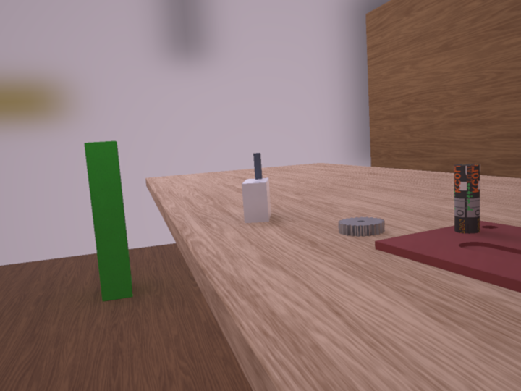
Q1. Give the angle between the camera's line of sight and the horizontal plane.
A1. 7 degrees.

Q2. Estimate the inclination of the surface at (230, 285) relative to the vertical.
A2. 90 degrees.

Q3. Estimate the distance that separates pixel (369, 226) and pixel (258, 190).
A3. 17cm.

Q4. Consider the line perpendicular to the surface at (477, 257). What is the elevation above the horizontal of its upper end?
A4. 90 degrees.

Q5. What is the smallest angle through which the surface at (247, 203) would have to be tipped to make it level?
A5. 90 degrees.

